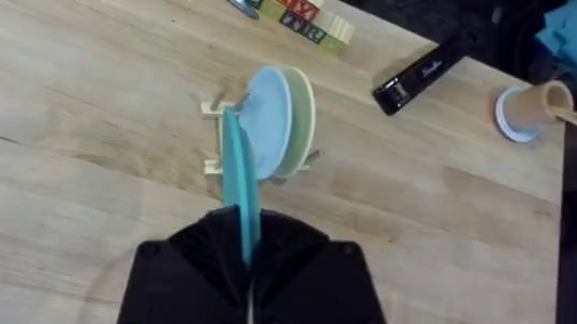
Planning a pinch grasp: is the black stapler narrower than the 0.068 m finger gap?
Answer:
yes
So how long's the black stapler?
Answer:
0.146 m
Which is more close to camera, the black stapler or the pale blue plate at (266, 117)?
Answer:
the pale blue plate
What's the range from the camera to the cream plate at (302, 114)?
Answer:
0.381 m
